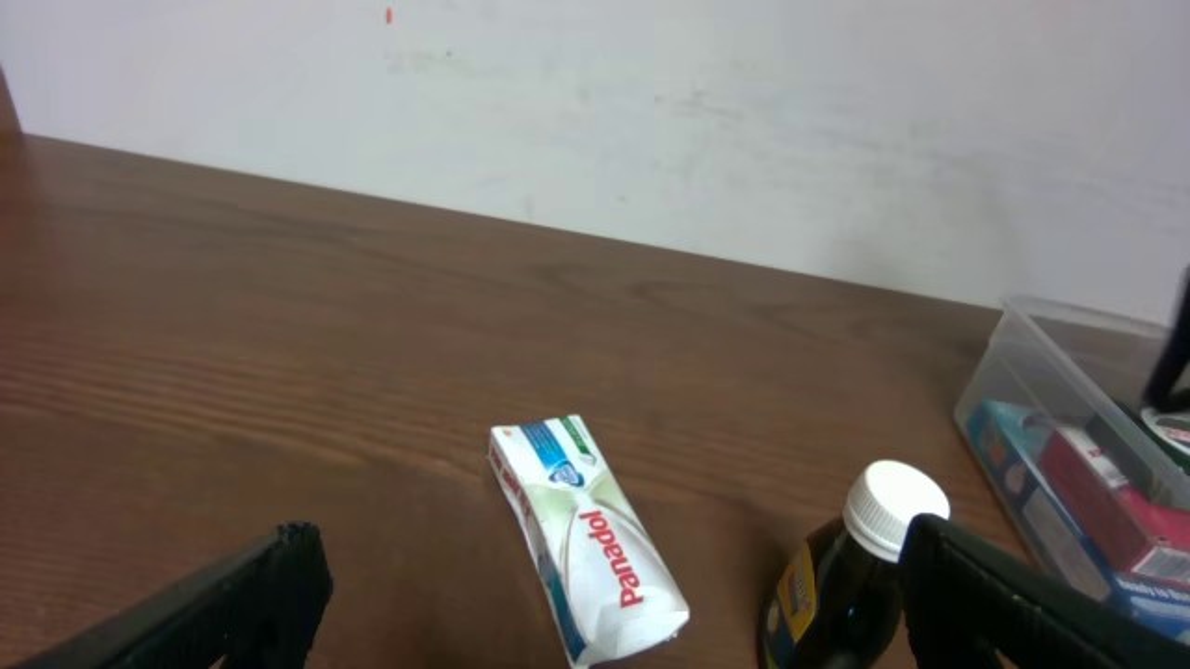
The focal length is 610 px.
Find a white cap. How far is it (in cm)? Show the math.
Pixel: (895, 493)
Opposite edges: (858, 541), (925, 474)
Size in pixels = sqrt((925 - 858)^2 + (541 - 474)^2) = 95 px
Physical size: about 3.5 cm
Distance from the camera = focal length * physical size / size in pixels = 610 * 3.5 / 95 = 22.5 cm
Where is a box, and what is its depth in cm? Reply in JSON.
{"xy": [1010, 430], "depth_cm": 39.0}
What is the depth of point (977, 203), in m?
0.583
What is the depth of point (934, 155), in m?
0.560
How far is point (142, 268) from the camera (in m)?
0.435
